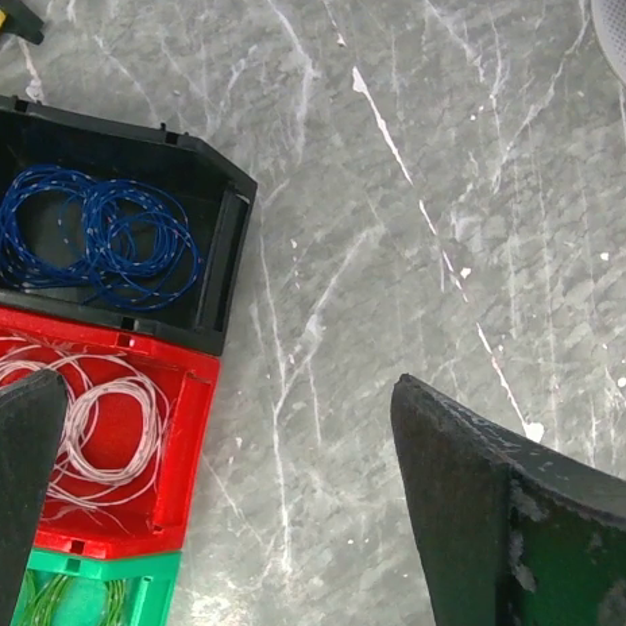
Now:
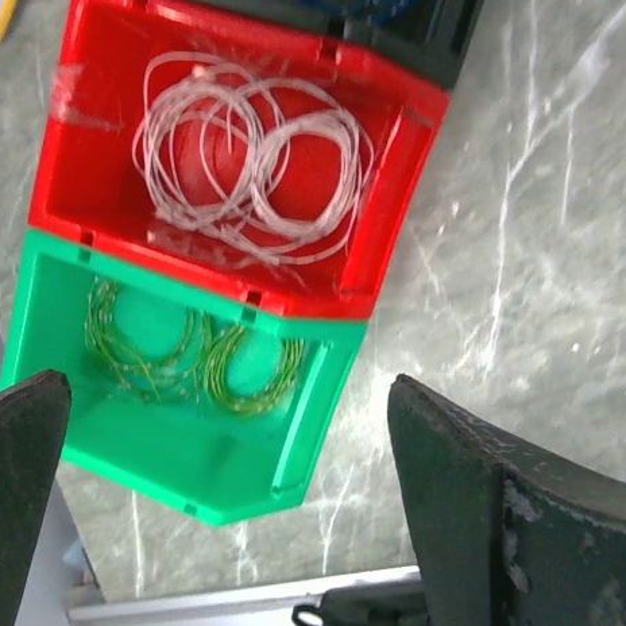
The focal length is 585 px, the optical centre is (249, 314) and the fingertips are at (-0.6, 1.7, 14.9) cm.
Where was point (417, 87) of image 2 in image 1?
[193, 357]
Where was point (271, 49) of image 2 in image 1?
[77, 338]
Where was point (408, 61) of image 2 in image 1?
[183, 341]
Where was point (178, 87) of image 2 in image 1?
out of view
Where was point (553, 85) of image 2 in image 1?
[293, 344]
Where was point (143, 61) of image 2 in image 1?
out of view
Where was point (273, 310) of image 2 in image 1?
[95, 555]
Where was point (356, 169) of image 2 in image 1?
[156, 419]
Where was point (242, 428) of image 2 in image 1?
out of view
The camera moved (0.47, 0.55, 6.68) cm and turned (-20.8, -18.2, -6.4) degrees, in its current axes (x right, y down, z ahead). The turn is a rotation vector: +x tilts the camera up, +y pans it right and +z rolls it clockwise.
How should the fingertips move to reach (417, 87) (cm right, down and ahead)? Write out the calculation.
Match in image 1: (193, 357)
Lens distortion: small
Without the rotation = (193, 357) rotated by (20.8, 18.2, 6.4) degrees = (392, 141)
Shift in y = 141 − 87 = 54 px
Pixels from centre = 141 − 314 = -173 px
Depth = (focal length × move down − pixels from centre × move ahead) / shift = (585 × 0.55 − (-173) × 6.68) / 54 = (321.75 − (-1155.64)) / 54 = 1477.39 / 54 = 27.4 cm
Right of the camera = (x − centre x) × depth / focal length = (417 − 249) × 27.4 / 585 = 7.9 cm
Down from the camera = (y − centre y) × depth / focal length = (87 − 314) × 27.4 / 585 = -10.6 cm
Offset = (right, down, depth) − fingertips = (7.9, -10.6, 27.4) − (-0.6, 1.7, 14.9) = (8.5, -12.3, 12.5) cm
Would the fingertips close on that exact spot? no
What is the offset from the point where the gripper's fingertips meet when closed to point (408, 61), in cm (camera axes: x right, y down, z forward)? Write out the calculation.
Match in image 1: (183, 341)
Lens distortion: small
Without the rotation = (183, 341) rotated by (20.8, 18.2, 6.4) degrees = (384, 122)
Shift in y = 122 − 61 = 61 px
Pixels from centre = 122 − 314 = -192 px
Depth = (focal length × move down − pixels from centre × move ahead) / shift = (585 × 0.55 − (-192) × 6.68) / 61 = (321.75 − (-1282.56)) / 61 = 1604.31 / 61 = 26.3 cm
Right of the camera = (x − centre x) × depth / focal length = (408 − 249) × 26.3 / 585 = 7.1 cm
Down from the camera = (y − centre y) × depth / focal length = (61 − 314) × 26.3 / 585 = -11.4 cm
Offset = (right, down, depth) − fingertips = (7.1, -11.4, 26.3) − (-0.6, 1.7, 14.9) = (7.7, -13.1, 11.4) cm
Would the fingertips close on that exact spot? no
